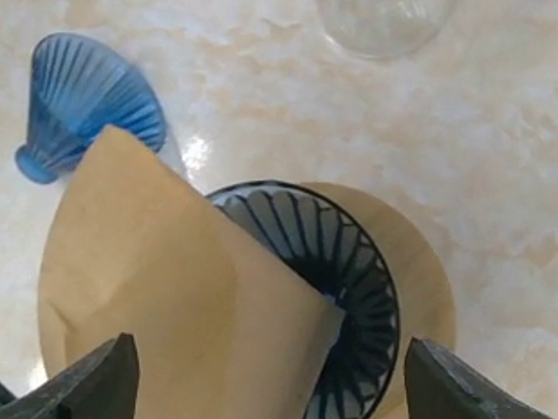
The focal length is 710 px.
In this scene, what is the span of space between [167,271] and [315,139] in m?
0.269

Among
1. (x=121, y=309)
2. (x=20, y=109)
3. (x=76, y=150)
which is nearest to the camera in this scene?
(x=121, y=309)

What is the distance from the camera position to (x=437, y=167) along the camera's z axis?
42.7cm

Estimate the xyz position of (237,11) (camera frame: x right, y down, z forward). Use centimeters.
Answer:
(-2.7, -13.0, 47.9)

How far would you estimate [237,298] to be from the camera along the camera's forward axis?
7.39 inches

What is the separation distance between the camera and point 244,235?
18.8 cm

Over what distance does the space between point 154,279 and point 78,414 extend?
97 mm

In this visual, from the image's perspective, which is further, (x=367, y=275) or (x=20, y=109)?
(x=20, y=109)

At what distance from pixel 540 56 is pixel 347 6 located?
0.118 m

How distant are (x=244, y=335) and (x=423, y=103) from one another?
0.283 metres

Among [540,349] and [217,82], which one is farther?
[217,82]

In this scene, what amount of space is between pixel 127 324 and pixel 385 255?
118mm

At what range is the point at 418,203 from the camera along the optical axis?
0.426 meters

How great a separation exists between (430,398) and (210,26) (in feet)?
1.314

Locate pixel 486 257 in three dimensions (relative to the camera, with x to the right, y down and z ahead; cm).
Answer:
(12.1, 2.8, 41.1)

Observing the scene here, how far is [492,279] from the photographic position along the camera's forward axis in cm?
40.8

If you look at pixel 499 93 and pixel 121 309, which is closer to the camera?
pixel 121 309

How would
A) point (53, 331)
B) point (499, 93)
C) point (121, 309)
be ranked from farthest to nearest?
1. point (499, 93)
2. point (53, 331)
3. point (121, 309)

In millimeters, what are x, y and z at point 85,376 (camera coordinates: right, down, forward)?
(-32, 27, 114)

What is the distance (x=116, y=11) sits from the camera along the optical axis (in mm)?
504

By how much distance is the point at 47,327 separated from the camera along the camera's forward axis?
0.750 feet

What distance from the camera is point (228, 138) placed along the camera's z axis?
0.466m

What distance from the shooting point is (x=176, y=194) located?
0.192 m
